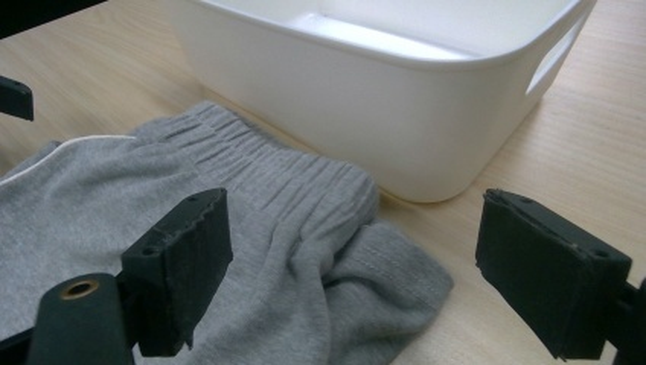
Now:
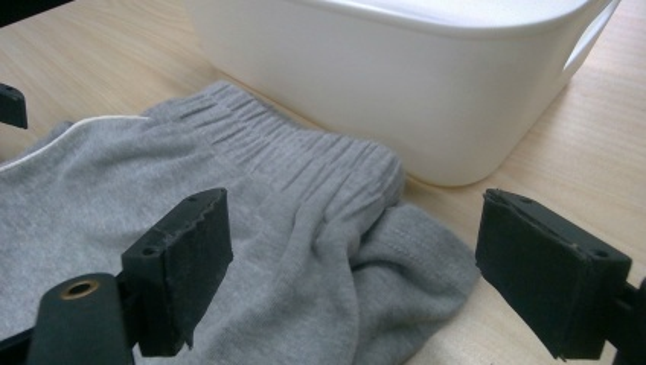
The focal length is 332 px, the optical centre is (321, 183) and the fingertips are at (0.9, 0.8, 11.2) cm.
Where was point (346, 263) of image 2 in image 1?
[319, 281]
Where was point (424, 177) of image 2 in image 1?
[399, 193]
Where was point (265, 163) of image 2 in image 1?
[247, 182]
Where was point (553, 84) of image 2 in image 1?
[521, 105]
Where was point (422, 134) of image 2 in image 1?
[395, 155]
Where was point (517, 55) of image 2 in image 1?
[476, 85]
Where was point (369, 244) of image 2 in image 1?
[343, 261]
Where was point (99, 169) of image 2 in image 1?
[86, 188]
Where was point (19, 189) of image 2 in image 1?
[5, 208]
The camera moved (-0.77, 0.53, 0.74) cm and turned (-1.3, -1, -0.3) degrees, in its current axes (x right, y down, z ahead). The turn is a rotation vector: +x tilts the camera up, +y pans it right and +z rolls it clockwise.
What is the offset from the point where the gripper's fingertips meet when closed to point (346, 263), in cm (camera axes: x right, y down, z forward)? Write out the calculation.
Same point in image 1: (319, 281)
Lens distortion: small
With the camera's turn undone = (319, 281) rotated by (1.3, 1, 0.3) degrees = (324, 273)
Disparity in x = 324 - 346 = -22 px
Pixels from centre = 324 - 321 = 3 px
Depth = (focal length * move right - pixels from centre * move ahead) / disparity = (332 * (-0.77) - 3 * 0.74) / (-22) = (-255.64 - 2.22) / (-22) = -257.86 / (-22) = 11.7 cm
Right of the camera = (x - centre x) * depth / focal length = (346 - 321) * 11.7 / 332 = 0.9 cm
Down from the camera = (y - centre y) * depth / focal length = (263 - 183) * 11.7 / 332 = 2.8 cm
Offset = (right, down, depth) - fingertips = (0.9, 2.8, 11.7) - (0.9, 0.8, 11.2) = (0.0, 2.0, 0.5) cm
Is that point where the fingertips would close? no
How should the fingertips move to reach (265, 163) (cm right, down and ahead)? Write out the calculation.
Same point in image 1: (247, 182)
Lens distortion: small
With the camera's turn undone = (247, 182) rotated by (1.3, 1, 0.3) degrees = (253, 174)
Disparity in x = 253 - 265 = -12 px
Pixels from centre = 253 - 321 = -68 px
Depth = (focal length * move right - pixels from centre * move ahead) / disparity = (332 * (-0.77) - (-68) * 0.74) / (-12) = (-255.64 - (-50.32)) / (-12) = -205.32 / (-12) = 17.1 cm
Right of the camera = (x - centre x) * depth / focal length = (265 - 321) * 17.1 / 332 = -2.9 cm
Down from the camera = (y - centre y) * depth / focal length = (163 - 183) * 17.1 / 332 = -1.0 cm
Offset = (right, down, depth) - fingertips = (-2.9, -1.0, 17.1) - (0.9, 0.8, 11.2) = (-3.8, -1.8, 5.9) cm
Is that point where the fingertips would close? no
